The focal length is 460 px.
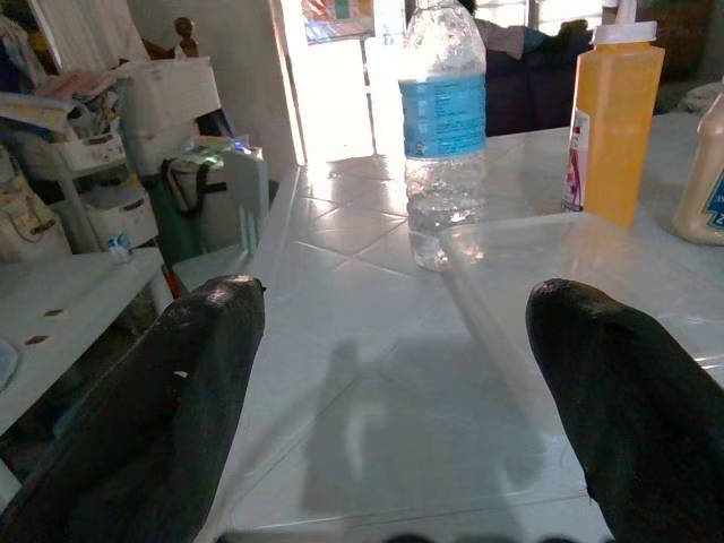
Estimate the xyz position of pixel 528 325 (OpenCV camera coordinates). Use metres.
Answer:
(0.036, 0.012, 0.102)

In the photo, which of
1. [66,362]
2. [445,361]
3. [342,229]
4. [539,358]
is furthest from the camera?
[66,362]

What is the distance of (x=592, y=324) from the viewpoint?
0.250 feet

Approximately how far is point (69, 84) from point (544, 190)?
57.67 inches

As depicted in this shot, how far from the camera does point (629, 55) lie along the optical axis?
303 mm

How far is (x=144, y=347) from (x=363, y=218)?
0.443 m

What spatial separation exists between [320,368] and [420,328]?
0.071 m

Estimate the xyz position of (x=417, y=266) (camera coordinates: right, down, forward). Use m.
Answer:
(0.043, -0.004, 0.382)

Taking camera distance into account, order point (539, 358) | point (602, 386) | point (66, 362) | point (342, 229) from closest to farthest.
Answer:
point (602, 386) → point (539, 358) → point (342, 229) → point (66, 362)

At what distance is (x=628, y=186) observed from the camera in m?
0.344

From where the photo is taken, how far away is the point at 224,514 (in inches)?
7.50

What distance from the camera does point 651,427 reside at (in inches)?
2.44

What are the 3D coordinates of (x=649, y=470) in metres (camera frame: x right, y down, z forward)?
(0.039, 0.027, 0.063)

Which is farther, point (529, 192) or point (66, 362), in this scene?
point (66, 362)

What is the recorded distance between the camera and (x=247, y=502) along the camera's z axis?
0.195 m

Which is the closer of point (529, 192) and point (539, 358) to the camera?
point (539, 358)

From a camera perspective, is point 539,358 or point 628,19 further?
point 628,19

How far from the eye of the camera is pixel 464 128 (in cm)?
32.6

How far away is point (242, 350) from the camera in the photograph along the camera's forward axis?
0.087m

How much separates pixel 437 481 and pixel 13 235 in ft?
4.975

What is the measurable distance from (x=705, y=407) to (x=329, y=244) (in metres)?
0.400

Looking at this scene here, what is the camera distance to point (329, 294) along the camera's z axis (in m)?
0.355

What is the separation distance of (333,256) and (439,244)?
108 millimetres
